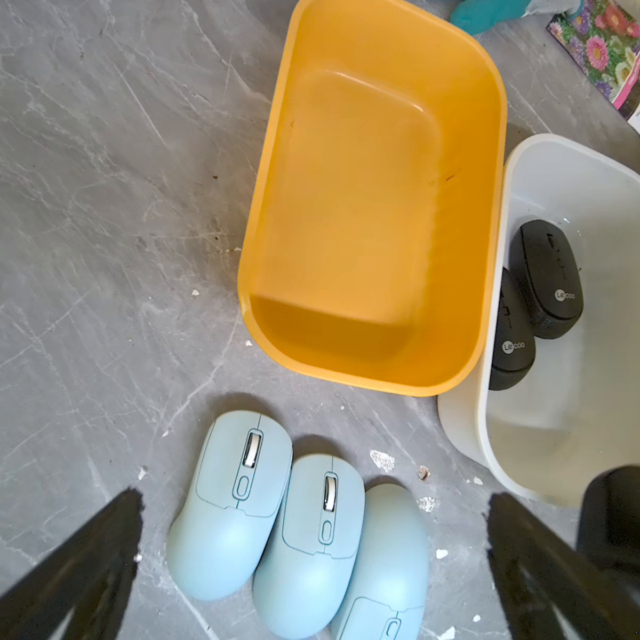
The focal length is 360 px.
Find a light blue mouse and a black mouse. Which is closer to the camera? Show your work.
Light blue mouse: pixel (222, 525), depth ≈ 20.5 cm
Black mouse: pixel (542, 263), depth ≈ 30.2 cm
Compare the depths: 20.5 < 30.2
Closer to the camera: light blue mouse
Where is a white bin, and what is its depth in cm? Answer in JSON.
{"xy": [578, 423], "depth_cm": 31.7}
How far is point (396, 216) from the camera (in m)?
0.296
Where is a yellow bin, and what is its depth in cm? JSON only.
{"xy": [368, 265], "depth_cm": 28.5}
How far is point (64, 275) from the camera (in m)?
0.231
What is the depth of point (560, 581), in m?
0.068
